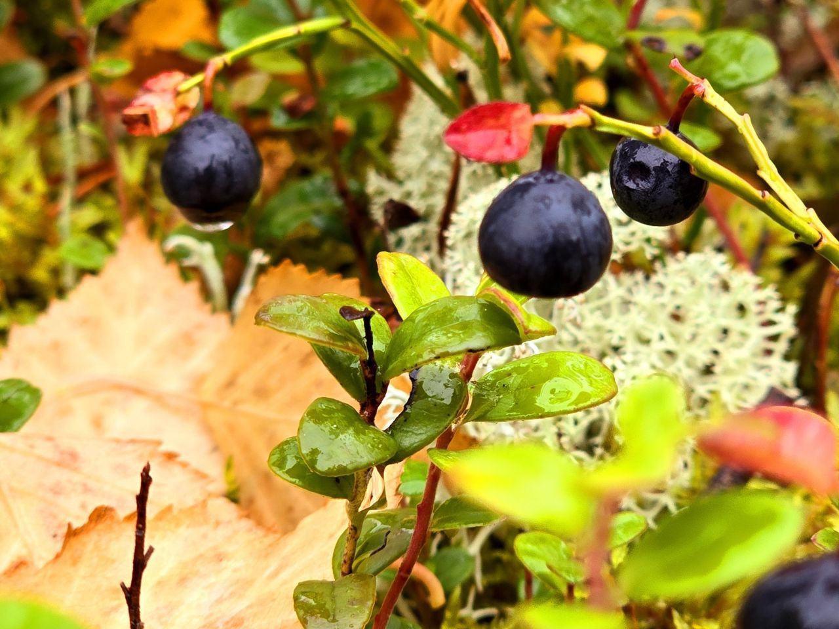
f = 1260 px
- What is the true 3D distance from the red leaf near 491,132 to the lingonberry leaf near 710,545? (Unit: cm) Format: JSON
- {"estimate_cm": 2.9}
